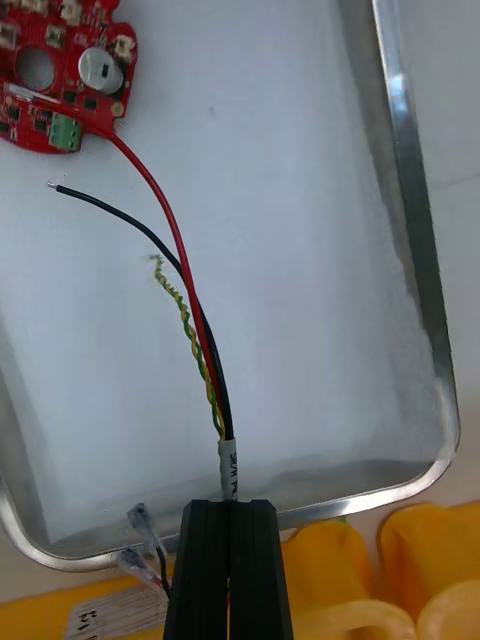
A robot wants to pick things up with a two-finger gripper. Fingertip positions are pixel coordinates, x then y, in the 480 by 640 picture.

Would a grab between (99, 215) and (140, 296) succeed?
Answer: No

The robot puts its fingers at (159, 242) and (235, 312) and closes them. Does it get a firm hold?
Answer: Yes

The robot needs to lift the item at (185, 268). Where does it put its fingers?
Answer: [[136, 300], [239, 243]]

